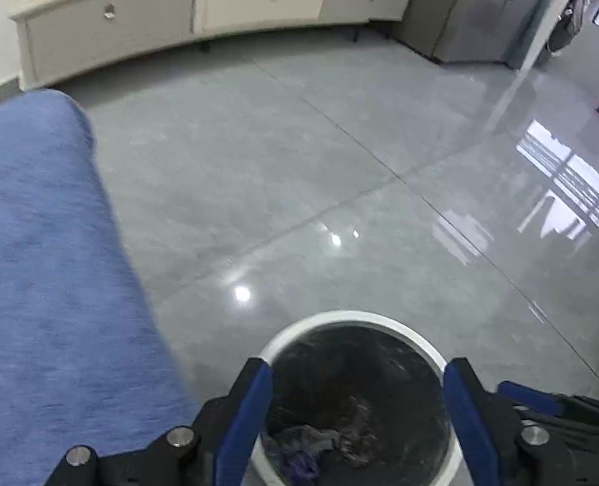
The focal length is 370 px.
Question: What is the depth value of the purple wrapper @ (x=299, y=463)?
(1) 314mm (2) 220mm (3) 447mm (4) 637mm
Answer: 3

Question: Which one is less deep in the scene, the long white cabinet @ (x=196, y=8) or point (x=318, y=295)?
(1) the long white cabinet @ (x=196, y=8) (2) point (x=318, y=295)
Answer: 2

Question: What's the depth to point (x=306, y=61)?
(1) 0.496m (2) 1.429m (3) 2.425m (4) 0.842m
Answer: 2

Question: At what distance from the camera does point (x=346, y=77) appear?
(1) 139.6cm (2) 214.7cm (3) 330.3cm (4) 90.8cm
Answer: 1

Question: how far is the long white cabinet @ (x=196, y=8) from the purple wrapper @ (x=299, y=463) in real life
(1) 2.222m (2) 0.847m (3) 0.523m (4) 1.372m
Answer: 4

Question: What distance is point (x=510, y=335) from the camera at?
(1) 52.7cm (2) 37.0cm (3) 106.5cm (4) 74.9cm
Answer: 4

